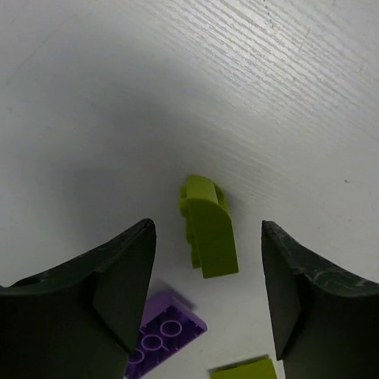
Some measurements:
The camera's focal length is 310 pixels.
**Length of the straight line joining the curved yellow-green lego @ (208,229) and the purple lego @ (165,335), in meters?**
0.085 meters

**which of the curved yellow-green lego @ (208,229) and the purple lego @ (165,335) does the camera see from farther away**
the purple lego

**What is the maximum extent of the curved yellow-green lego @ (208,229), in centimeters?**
5.5 centimeters

